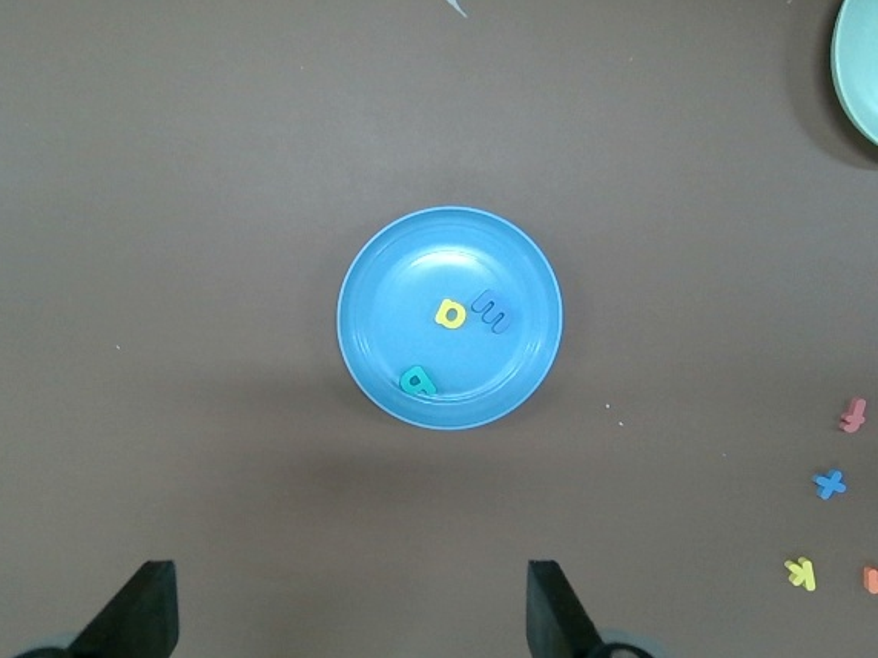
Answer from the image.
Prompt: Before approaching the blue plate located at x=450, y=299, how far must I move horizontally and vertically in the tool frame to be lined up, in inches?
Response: right: 2.5 inches and up: 2.9 inches

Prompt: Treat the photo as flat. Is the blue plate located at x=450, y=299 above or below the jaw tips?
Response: above

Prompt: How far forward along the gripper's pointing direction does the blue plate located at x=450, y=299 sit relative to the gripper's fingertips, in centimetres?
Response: approximately 38.0 centimetres

